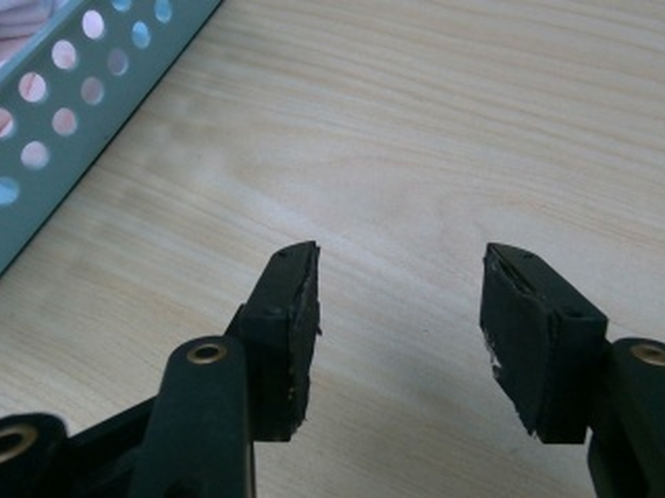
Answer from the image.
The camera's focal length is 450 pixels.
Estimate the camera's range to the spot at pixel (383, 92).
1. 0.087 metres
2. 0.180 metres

2

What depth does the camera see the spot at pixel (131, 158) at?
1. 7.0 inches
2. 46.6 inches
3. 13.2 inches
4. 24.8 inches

1

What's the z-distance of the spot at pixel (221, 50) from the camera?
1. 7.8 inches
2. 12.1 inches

1

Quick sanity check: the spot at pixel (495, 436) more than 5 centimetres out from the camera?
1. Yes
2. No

1

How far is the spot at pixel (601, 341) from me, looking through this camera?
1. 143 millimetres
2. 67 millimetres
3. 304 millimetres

2

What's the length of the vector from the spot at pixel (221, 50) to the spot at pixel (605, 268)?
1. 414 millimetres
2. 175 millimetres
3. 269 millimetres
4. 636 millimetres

2

